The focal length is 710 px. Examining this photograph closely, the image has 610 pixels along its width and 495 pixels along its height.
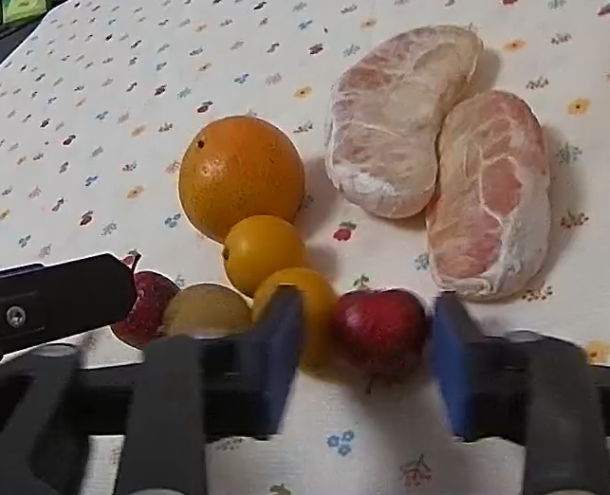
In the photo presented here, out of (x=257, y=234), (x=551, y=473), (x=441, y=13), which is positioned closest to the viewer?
(x=551, y=473)

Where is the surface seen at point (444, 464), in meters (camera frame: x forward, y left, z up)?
(0.155, -0.031, -0.050)

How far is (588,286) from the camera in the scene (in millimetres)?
167

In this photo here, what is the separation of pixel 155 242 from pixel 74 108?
16.4 cm

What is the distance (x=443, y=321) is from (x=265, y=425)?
0.036m

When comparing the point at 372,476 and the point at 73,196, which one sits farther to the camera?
the point at 73,196

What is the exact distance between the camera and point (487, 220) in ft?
0.570

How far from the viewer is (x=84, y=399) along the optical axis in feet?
0.306

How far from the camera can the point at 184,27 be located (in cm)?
39.9

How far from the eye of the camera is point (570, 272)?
173mm

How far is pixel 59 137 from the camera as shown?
1.215 ft

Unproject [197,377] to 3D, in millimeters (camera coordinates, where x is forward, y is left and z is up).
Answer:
(88, 14, -17)

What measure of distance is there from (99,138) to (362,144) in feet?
0.594

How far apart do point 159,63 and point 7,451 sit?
336mm

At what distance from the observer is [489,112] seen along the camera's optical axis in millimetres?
197

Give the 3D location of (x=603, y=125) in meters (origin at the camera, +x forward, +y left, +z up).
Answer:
(0.199, -0.090, 0.035)

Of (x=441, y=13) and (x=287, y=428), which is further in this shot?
(x=441, y=13)

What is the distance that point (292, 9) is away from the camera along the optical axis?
13.73 inches

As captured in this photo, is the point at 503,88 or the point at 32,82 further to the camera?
the point at 32,82

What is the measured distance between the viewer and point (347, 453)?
0.169 metres

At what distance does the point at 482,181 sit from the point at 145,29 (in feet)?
1.008

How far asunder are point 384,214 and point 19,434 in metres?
0.146

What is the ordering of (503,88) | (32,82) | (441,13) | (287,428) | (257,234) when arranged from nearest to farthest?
(287,428) < (257,234) < (503,88) < (441,13) < (32,82)
